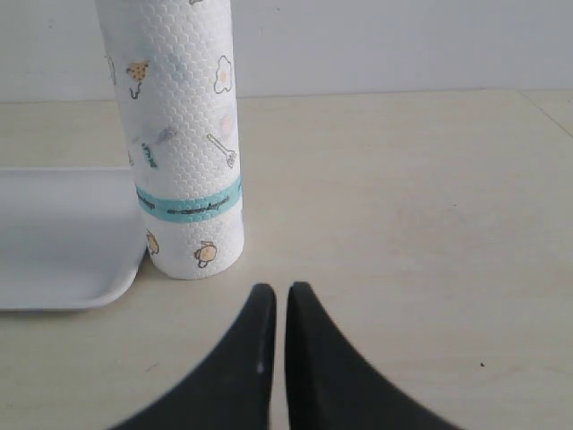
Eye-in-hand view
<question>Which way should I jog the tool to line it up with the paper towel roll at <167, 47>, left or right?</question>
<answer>left</answer>
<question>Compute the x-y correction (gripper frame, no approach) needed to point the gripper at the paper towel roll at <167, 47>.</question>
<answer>left: 67 millimetres and up: 63 millimetres</answer>
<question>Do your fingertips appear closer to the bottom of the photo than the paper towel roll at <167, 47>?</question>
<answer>yes</answer>
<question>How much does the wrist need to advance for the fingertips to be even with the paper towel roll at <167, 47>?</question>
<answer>177 millimetres</answer>
